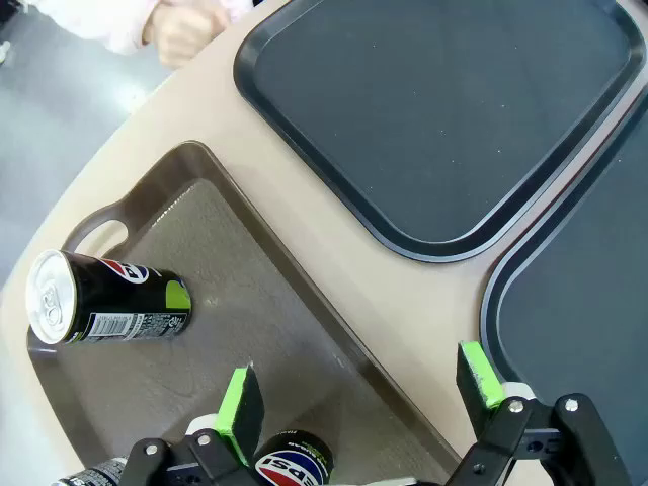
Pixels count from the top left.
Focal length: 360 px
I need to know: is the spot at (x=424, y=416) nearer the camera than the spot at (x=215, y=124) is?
Yep

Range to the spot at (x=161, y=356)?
Approximately 265 mm

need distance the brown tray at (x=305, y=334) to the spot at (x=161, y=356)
Approximately 122 mm

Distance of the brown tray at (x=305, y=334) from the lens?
Approximately 247 mm

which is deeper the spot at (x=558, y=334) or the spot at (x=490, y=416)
The spot at (x=558, y=334)

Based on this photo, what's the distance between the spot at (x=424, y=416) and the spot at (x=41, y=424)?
Approximately 404 mm

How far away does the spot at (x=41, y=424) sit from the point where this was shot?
Approximately 289 mm

